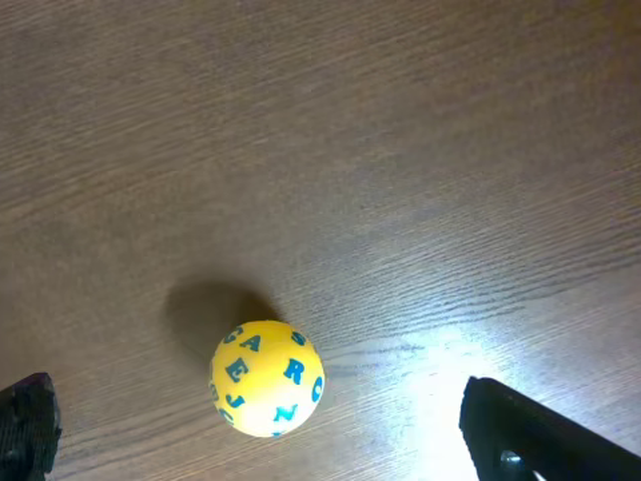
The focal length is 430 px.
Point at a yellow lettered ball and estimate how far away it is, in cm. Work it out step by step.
Pixel: (266, 373)
Endpoints: (225, 338), (305, 418)
Size in pixels = sqrt((305 - 225)**2 + (418 - 338)**2) = 113 px
True size ~ 6.1 cm
Distance from the camera = focal length * true size / size in pixels = 430 * 6.1 / 113 = 23.2 cm
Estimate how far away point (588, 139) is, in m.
0.29
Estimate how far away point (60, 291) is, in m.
0.27
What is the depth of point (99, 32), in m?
0.25
